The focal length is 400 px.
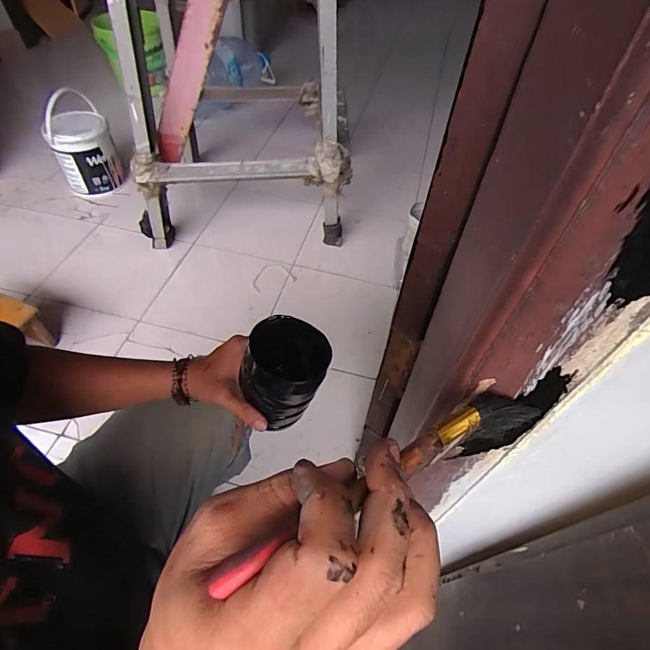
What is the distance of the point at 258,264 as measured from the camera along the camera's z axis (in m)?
1.134

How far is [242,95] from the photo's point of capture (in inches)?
51.13

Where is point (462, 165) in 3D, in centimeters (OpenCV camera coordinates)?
(9.6, -11.1, 28.0)

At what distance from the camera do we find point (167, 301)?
1048 mm

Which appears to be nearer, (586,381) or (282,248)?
(586,381)

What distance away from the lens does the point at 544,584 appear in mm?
276

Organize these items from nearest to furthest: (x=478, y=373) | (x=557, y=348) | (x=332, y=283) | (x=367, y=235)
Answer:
(x=557, y=348)
(x=478, y=373)
(x=332, y=283)
(x=367, y=235)

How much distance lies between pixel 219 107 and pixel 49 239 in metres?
0.841

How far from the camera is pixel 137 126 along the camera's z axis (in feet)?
3.043

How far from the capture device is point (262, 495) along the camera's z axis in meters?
0.163

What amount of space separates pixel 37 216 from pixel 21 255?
16.1 cm

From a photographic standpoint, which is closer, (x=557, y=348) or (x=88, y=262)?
(x=557, y=348)

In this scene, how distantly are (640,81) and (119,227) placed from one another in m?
1.376

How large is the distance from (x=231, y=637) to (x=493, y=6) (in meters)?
0.303

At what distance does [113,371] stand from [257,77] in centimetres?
176.8

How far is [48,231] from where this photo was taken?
48.81 inches

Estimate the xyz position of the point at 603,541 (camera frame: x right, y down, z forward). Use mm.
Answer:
(158, 123, 230)

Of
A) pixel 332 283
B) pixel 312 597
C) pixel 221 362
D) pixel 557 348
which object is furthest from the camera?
pixel 332 283

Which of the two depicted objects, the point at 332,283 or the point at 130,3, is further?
the point at 332,283

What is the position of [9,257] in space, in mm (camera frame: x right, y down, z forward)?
(-914, -197, 1170)

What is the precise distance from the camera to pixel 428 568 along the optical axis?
0.152 meters

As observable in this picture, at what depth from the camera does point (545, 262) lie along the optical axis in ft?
0.471

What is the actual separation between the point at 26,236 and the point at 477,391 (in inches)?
56.73
